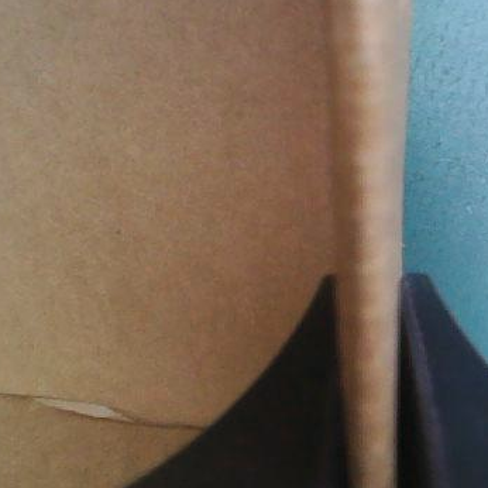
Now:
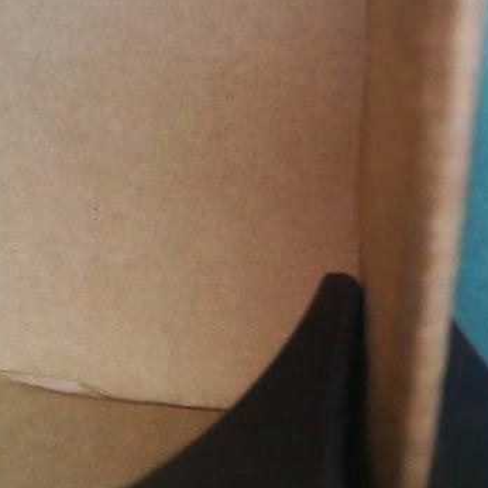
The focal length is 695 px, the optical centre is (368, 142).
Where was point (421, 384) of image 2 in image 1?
on the gripper
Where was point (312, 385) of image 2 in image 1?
on the gripper
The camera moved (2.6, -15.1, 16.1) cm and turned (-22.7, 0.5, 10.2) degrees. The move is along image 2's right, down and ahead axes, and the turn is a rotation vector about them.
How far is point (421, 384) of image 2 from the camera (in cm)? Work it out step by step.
Same point in image 1: it moves with the camera, so can't triangulate
Depth by eye ≈ 8.4 cm
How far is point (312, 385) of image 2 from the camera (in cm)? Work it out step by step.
Same point in image 1: it moves with the camera, so can't triangulate
Depth by eye ≈ 8.3 cm
